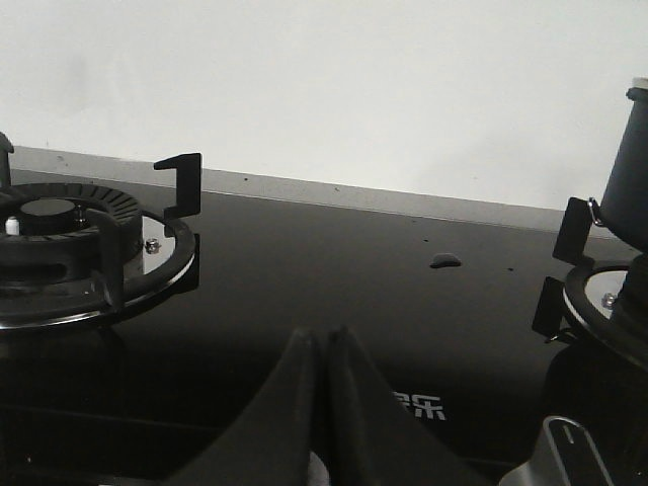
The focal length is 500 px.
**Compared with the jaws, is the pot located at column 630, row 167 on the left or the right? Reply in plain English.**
Compared with the jaws, the pot located at column 630, row 167 is off to the right.

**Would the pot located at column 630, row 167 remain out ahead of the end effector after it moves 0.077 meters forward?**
yes

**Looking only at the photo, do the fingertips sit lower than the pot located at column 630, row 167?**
Yes.

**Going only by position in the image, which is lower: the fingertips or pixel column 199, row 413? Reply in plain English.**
In the image, pixel column 199, row 413 appears lower than the fingertips.

